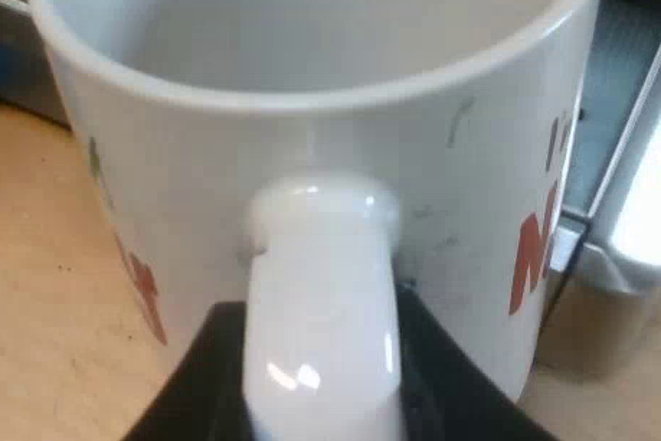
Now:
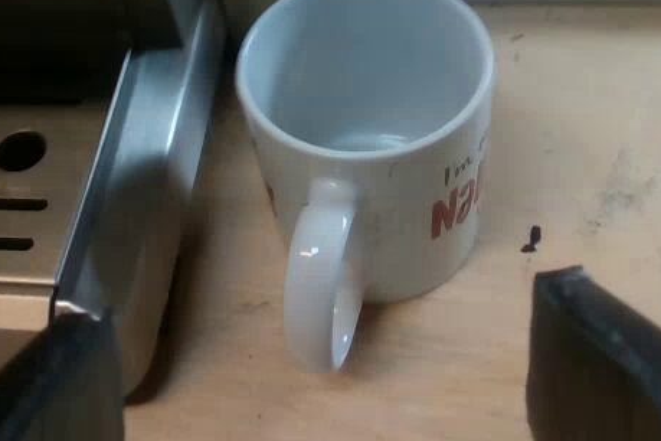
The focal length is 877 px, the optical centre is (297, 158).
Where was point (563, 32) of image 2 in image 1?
out of view
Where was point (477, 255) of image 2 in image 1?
out of view
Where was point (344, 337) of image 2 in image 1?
out of view
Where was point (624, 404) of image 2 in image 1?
on the gripper
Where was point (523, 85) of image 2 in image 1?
out of view
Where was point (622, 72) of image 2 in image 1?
out of view
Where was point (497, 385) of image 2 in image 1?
out of view
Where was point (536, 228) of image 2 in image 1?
out of view
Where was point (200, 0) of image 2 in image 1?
out of view
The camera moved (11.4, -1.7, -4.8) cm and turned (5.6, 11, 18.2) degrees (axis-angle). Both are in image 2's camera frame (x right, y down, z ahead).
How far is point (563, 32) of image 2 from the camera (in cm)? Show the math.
In image 1: out of view, so can't triangulate
Estimated depth ≈ 40.2 cm
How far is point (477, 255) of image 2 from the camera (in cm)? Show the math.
In image 1: out of view, so can't triangulate
Estimated depth ≈ 33.7 cm
